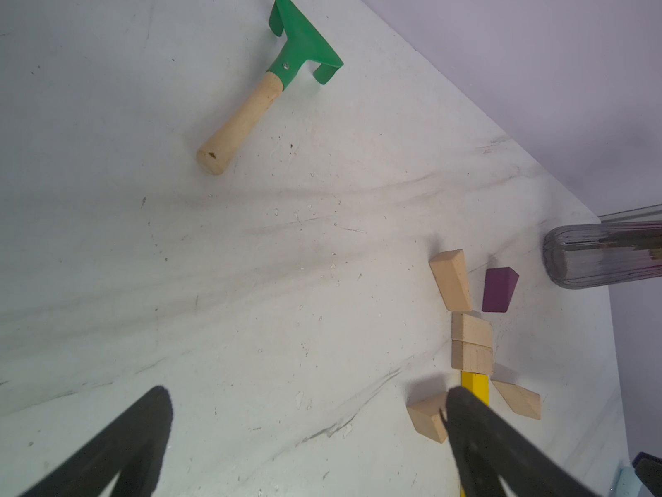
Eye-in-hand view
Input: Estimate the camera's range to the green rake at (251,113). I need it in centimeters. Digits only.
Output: 20.6
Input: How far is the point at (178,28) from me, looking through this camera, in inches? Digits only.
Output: 8.2
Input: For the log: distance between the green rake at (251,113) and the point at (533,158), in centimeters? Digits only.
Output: 56.9
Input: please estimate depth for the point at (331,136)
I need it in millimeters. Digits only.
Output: 280
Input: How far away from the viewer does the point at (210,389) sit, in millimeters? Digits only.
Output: 186
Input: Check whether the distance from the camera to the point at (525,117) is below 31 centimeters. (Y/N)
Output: N
